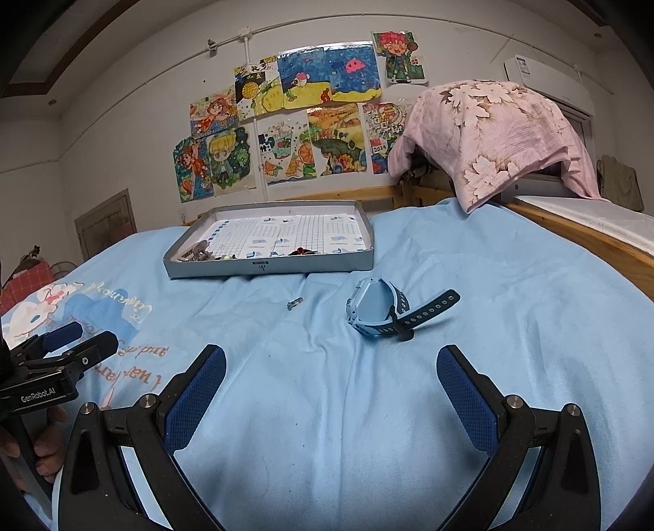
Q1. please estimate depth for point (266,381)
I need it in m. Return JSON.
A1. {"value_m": 0.18}

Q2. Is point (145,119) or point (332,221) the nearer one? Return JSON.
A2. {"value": "point (332,221)"}

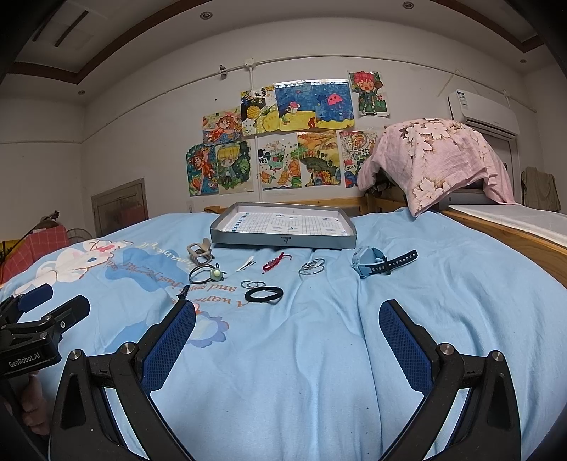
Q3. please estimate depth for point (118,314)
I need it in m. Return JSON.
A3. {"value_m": 0.23}

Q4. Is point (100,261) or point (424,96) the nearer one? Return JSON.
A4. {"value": "point (100,261)"}

